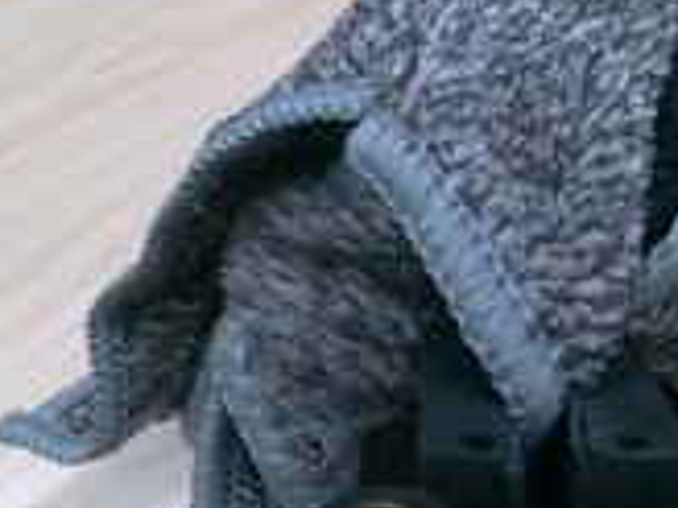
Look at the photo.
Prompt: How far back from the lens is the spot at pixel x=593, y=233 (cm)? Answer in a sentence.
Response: The camera's distance to the spot at pixel x=593, y=233 comes out to 8.7 centimeters.

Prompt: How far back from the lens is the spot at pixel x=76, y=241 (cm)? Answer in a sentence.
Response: The camera's distance to the spot at pixel x=76, y=241 comes out to 24.9 centimeters.

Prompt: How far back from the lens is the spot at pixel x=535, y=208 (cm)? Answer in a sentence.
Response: The camera's distance to the spot at pixel x=535, y=208 comes out to 9.0 centimeters.

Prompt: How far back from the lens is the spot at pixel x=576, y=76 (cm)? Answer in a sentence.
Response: The camera's distance to the spot at pixel x=576, y=76 comes out to 9.3 centimeters.

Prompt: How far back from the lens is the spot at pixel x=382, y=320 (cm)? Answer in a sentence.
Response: The camera's distance to the spot at pixel x=382, y=320 comes out to 10.8 centimeters.

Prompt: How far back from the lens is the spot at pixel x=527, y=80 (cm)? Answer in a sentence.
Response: The camera's distance to the spot at pixel x=527, y=80 comes out to 9.6 centimeters.

